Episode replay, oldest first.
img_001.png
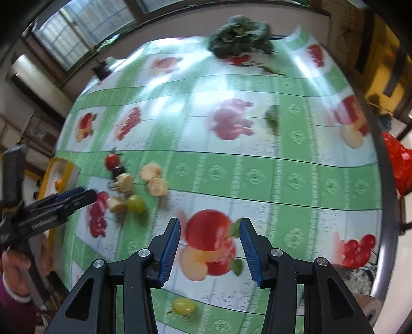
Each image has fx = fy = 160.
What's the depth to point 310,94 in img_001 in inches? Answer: 8.3
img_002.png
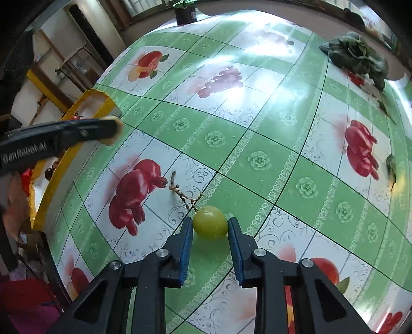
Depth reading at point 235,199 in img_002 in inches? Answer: 5.4
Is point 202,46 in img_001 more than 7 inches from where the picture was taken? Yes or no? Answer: yes
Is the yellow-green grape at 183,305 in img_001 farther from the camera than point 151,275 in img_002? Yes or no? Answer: yes
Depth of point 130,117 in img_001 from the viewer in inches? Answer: 11.9
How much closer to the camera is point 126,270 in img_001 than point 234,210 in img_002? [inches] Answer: 2.9
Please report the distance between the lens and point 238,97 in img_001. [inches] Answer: 9.6
